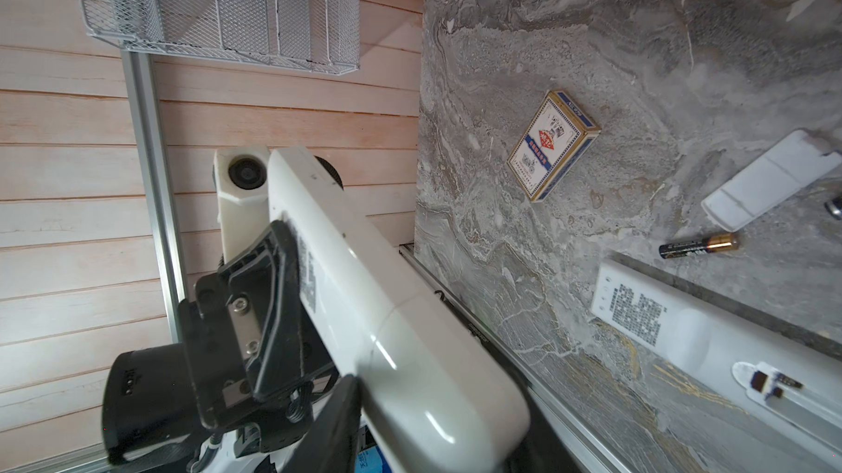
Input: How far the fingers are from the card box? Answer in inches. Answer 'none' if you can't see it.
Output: 10.4 in
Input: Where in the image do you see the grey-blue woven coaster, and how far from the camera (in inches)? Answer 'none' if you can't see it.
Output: none
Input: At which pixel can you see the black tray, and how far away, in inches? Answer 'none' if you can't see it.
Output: none
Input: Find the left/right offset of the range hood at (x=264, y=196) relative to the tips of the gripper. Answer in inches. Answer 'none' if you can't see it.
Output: none
